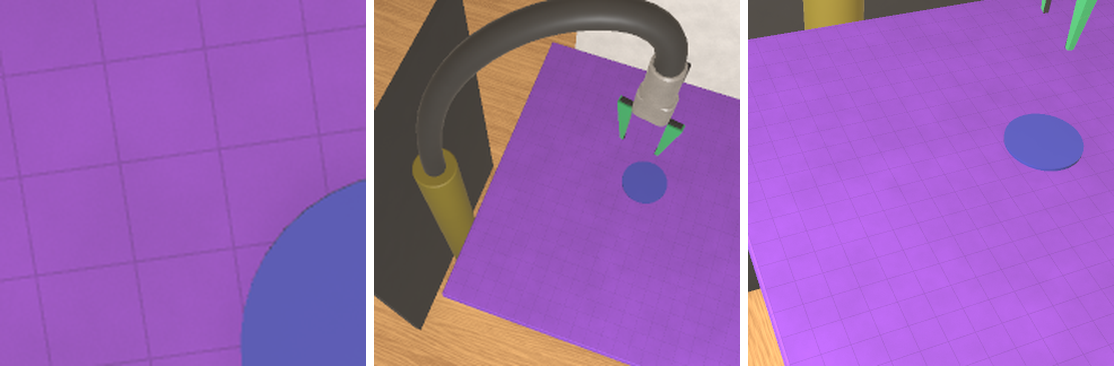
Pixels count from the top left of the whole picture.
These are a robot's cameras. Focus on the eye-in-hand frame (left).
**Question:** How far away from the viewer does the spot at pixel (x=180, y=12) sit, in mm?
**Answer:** 275 millimeters

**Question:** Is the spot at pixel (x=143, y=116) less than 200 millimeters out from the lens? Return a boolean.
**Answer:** false

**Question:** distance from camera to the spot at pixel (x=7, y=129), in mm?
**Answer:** 282 millimeters

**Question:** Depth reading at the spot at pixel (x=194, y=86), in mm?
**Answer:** 276 millimeters

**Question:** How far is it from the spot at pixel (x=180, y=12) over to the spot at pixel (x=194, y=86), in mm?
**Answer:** 20 millimeters

